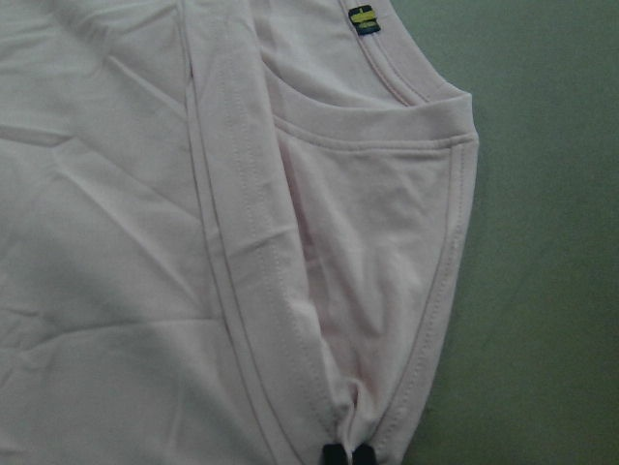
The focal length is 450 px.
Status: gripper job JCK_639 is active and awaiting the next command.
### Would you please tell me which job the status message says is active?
The active job is JCK_639.

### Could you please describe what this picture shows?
A pale pink garment with stitched edges lies partly folded on a plain greenish surface, with a small tag inside its neckline and two dark gripper tips at the bottom edge of the view.

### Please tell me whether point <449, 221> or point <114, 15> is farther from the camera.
point <114, 15>

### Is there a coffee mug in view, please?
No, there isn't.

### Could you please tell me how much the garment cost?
I'm sorry, but the price can't be told from this photo.

